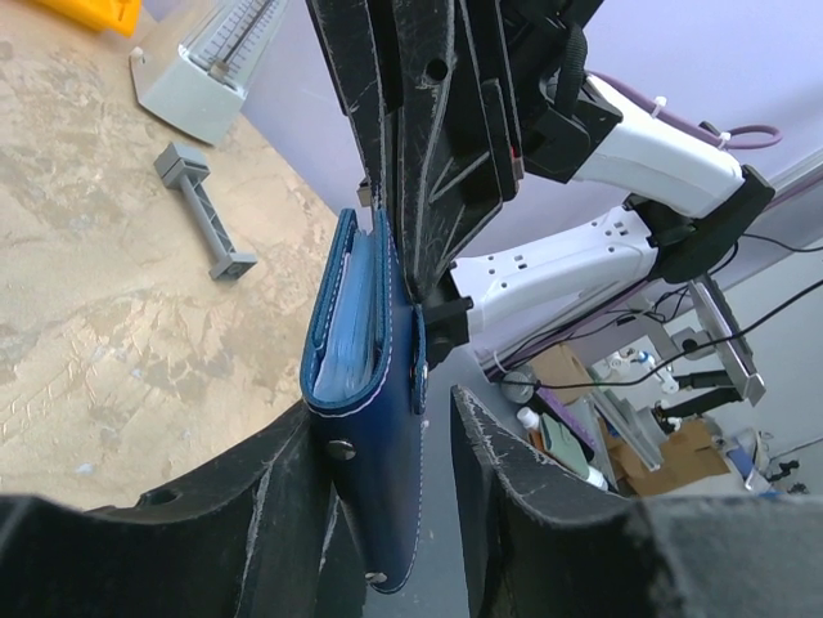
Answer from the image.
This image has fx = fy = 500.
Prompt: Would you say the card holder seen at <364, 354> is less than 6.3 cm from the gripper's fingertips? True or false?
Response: true

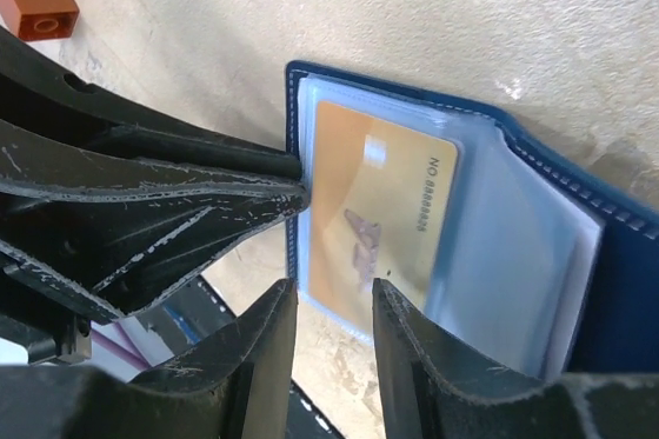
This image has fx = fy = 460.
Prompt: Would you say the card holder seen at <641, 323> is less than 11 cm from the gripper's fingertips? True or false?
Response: true

